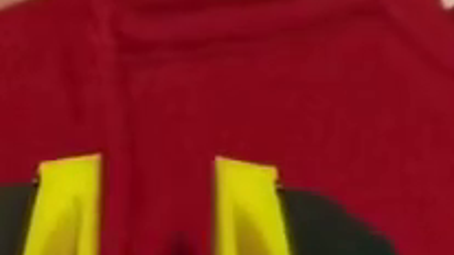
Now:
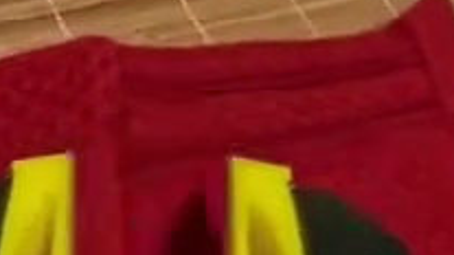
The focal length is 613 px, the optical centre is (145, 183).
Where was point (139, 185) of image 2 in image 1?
[130, 68]
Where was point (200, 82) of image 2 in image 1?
[174, 3]
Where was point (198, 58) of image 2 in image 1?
out of view
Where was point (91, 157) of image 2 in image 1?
[92, 48]
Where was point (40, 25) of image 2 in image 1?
out of view
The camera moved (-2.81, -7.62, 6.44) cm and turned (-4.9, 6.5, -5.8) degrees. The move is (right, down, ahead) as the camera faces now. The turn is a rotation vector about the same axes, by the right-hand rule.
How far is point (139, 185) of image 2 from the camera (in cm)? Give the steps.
In image 1: (130, 68)
Lens distortion: small
Without the rotation = (130, 68) rotated by (4.9, -6.5, 5.8) degrees = (74, 7)
Shift in y = 7 - 185 = -178 px
Pixels from centre = 7 - 183 = -176 px
Depth = (focal length * move down - pixels from centre * move ahead) / shift = (613 * (-7.62) - (-176) * 6.44) / (-178) = (-4671.06 - (-1133.44)) / (-178) = -3537.62 / (-178) = 19.9 cm
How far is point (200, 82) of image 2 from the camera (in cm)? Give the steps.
In image 1: (174, 3)
Lens distortion: small
Without the rotation = (174, 3) rotated by (4.9, -6.5, 5.8) degrees = (126, -55)
Shift in y = -55 - 82 = -137 px
Pixels from centre = -55 - 183 = -238 px
Depth = (focal length * move down - pixels from centre * move ahead) / shift = (613 * (-7.62) - (-238) * 6.44) / (-137) = (-4671.06 - (-1532.72)) / (-137) = -3138.34 / (-137) = 22.9 cm
